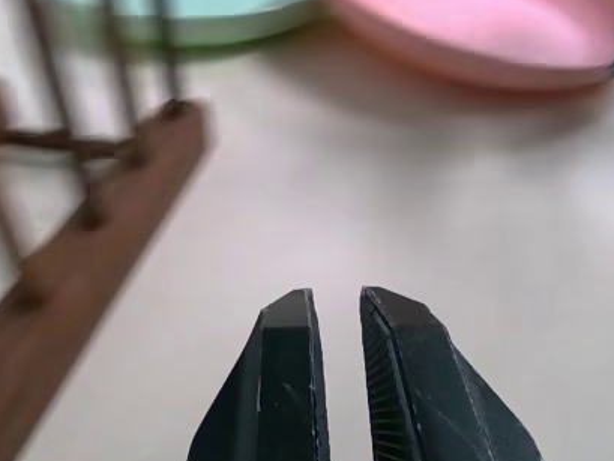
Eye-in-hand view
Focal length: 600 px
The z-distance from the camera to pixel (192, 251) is 21.2 centimetres.
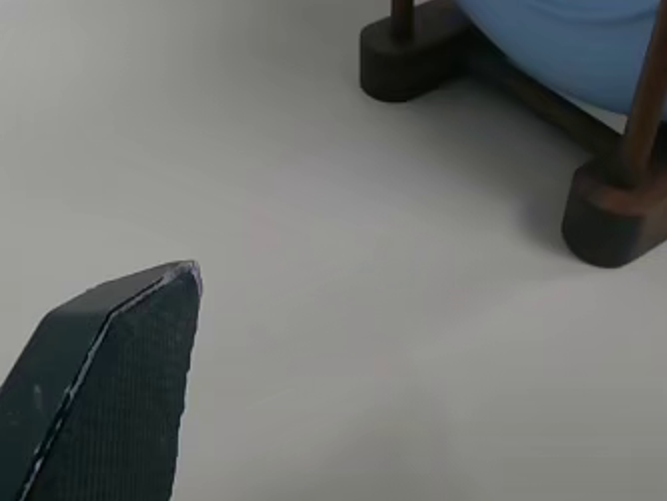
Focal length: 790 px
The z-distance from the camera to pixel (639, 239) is 20.2 centimetres.
